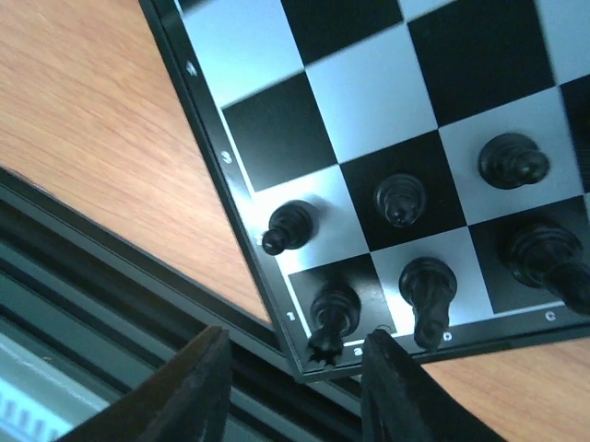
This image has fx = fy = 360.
**Question:** Which object, the knight at 429,295 or the black rail at 111,276, has more distance to the camera?
**Answer:** The black rail is further away.

**Question:** Compute the depth of the bishop at 548,258 in camera coordinates. Answer in cm.
**Answer:** Roughly 9.8 cm.

**Question:** Do you think the rook at 332,318 or the point at 457,374 is closer to the camera?
**Answer:** I'd say the rook at 332,318.

**Question:** Camera-to-point at 322,427 range (cm)?
**Answer:** The point at 322,427 sits about 17.0 cm away.

**Question:** From where this photo was taken, how far away is the point at 574,226 (cm)?
**Answer:** The point at 574,226 sits about 10.5 cm away.

**Question:** What distance is the point at 469,333 from the camera at (cm)?
**Answer:** 12.2 cm.

**Question:** distance from camera to the point at 548,339 (cm)?
**Answer:** Roughly 11.5 cm.

